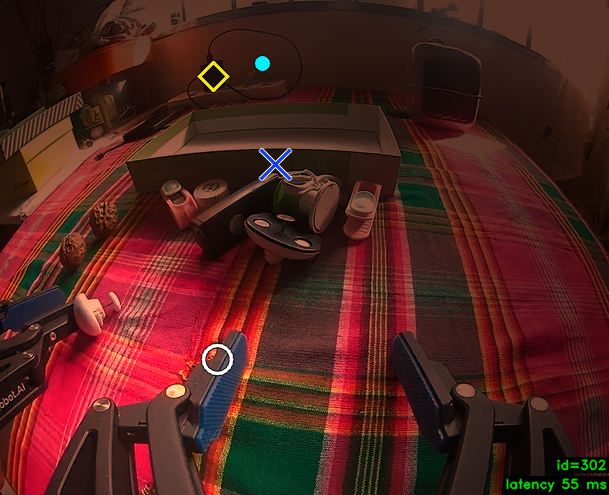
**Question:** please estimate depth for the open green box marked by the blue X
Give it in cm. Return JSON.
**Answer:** {"value_cm": 20.2}

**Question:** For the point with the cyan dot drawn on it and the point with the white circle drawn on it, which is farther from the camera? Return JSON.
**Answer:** {"value": "point with the cyan dot drawn on it"}

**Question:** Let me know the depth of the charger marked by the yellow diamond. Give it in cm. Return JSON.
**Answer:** {"value_cm": 47.1}

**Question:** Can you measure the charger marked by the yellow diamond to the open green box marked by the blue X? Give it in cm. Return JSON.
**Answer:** {"value_cm": 43.7}

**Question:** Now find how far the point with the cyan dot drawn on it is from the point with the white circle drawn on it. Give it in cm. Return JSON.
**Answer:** {"value_cm": 65.1}

